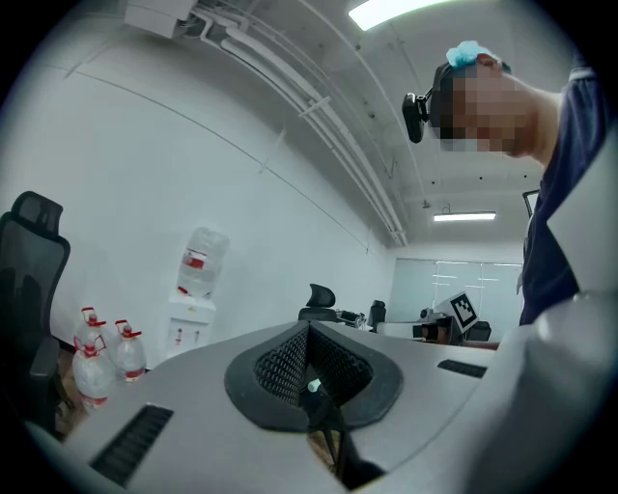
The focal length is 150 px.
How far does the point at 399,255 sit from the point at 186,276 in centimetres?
430.2

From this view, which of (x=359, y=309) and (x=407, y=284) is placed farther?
(x=407, y=284)

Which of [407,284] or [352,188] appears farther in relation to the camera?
[407,284]

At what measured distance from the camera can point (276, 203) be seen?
56.87 inches

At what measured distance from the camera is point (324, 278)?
198.8cm

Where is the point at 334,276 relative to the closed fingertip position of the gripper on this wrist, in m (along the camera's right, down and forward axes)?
(0.390, 0.381, 2.036)

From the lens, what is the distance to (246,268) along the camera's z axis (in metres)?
1.235

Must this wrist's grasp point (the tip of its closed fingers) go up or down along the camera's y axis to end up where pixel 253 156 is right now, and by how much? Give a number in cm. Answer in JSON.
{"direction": "up", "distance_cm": 93.3}

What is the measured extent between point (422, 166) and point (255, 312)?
12.172ft

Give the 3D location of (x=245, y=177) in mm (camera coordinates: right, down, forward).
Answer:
(-571, -649, 1198)

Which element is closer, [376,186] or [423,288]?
[376,186]

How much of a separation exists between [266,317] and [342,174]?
2.423 m

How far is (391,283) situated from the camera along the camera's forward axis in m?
3.471

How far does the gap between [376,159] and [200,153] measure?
2608 mm

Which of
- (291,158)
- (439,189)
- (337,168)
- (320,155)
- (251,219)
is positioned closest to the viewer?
(251,219)

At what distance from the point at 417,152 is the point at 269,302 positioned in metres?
3.400

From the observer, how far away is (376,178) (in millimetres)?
1880

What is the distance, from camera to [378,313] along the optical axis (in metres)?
3.019

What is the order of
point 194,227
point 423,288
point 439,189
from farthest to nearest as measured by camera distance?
point 423,288 → point 439,189 → point 194,227

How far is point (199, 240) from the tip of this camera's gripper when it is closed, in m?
0.949

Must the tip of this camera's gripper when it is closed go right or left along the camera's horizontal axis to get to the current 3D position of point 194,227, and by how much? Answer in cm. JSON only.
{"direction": "left", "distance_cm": 86.2}

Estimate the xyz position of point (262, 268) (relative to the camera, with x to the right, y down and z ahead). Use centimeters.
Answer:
(-43.8, 20.1, 134.3)

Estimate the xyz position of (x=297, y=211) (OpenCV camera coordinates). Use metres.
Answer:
(-0.118, -0.415, 1.647)

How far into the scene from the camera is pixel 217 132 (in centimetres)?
95.6

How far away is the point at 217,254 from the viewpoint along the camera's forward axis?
2.797ft

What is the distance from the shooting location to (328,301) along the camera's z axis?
1.122 m

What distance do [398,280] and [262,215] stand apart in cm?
365.9
